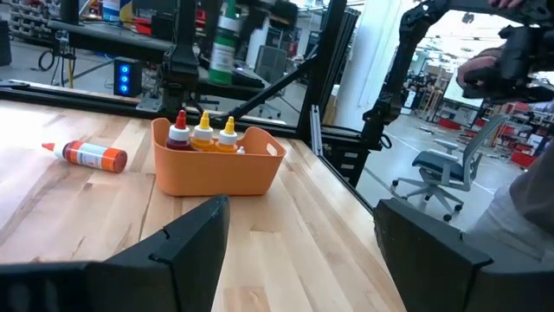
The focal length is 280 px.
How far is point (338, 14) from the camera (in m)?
0.679
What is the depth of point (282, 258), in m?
0.360
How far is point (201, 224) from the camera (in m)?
0.077
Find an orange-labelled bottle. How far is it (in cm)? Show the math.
Position in the image: (91, 155)
Opposite edges: (41, 145), (125, 162)
Size in pixels = √((125 − 41)² + (162 − 145)²) = 86 px
Physical size ≈ 13.7 cm
Distance = focal length × physical size / size in pixels = 280 × 13.7 / 86 = 44.6 cm
